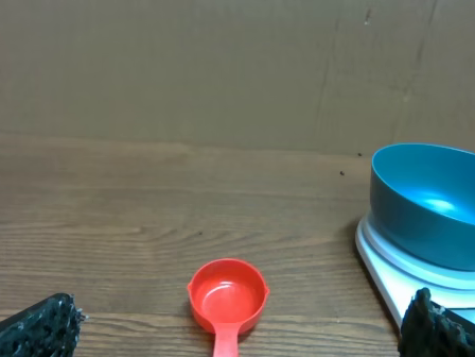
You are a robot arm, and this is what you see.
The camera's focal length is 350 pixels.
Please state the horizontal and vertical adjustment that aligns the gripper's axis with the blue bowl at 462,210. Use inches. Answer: 9.9 right and 4.8 down
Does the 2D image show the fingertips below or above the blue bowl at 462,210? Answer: below
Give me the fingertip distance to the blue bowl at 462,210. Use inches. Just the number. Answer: 15.5
